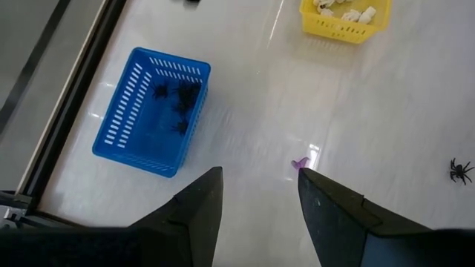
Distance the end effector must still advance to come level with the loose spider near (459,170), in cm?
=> 18.6 cm.
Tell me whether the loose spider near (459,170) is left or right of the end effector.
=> Right.
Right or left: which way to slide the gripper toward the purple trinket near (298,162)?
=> Right.
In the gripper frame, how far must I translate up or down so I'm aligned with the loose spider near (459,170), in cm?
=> 9.6 cm down.
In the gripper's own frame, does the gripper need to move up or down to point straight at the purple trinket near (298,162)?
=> Down.
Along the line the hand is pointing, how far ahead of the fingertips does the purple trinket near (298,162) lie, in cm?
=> 20.5 cm.
